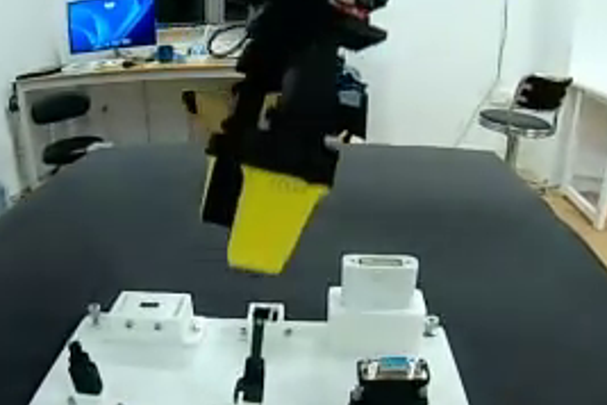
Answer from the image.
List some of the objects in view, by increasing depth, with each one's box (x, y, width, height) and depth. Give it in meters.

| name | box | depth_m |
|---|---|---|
| black connector | [68, 341, 34, 55] | 0.225 |
| black stool | [30, 91, 75, 80] | 2.038 |
| white desk | [11, 59, 228, 130] | 2.730 |

